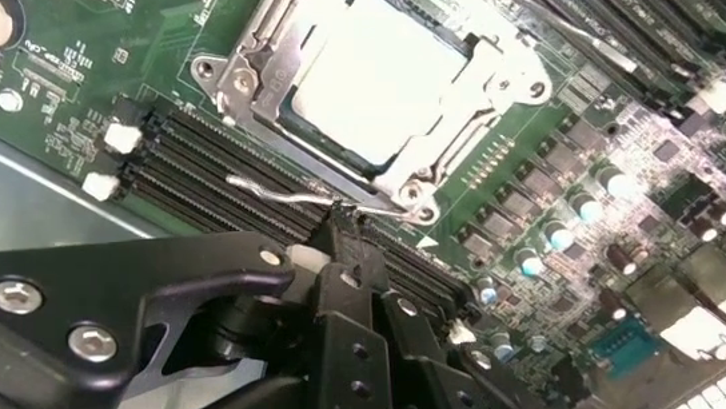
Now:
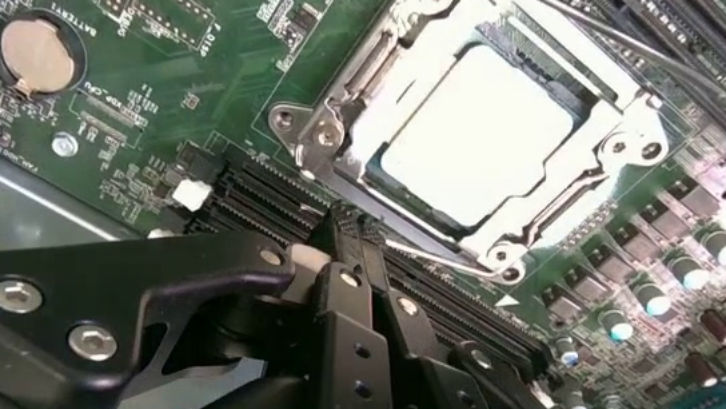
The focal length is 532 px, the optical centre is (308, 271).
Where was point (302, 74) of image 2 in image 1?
[217, 26]
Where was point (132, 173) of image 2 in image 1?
[73, 126]
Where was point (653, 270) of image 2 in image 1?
[556, 207]
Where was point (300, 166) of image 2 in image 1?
[222, 113]
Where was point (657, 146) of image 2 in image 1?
[542, 85]
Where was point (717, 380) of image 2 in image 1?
[626, 313]
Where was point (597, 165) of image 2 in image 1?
[489, 104]
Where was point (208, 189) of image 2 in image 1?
[138, 133]
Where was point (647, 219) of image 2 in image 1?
[542, 156]
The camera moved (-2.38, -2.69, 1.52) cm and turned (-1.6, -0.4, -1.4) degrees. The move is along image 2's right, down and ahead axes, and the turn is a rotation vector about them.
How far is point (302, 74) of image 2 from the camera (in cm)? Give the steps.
Match in image 1: (217, 26)
Lens distortion: small
Corrected for the turn = (217, 26) rotated by (1.6, 0.4, 1.4) degrees = (226, 6)
Shift in x = 226 - 302 = -76 px
Pixels from centre = 226 - 308 = -82 px
Depth = (focal length × move right - pixels from centre × move ahead) / shift = (532 × (-2.38) - (-82) × 1.52) / (-76) = (-1266.16 - (-124.64)) / (-76) = -1141.52 / (-76) = 15.0 cm
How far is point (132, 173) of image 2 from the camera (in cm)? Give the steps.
Match in image 1: (73, 126)
Lens distortion: small
Corrected for the turn = (73, 126) rotated by (1.6, 0.4, 1.4) degrees = (79, 105)
Shift in y = 105 - 173 = -68 px
Pixels from centre = 105 - 271 = -166 px
Depth = (focal length × move down - pixels from centre × move ahead) / shift = (532 × (-2.69) - (-166) × 1.52) / (-68) = (-1431.08 - (-252.32)) / (-68) = -1178.76 / (-68) = 17.3 cm
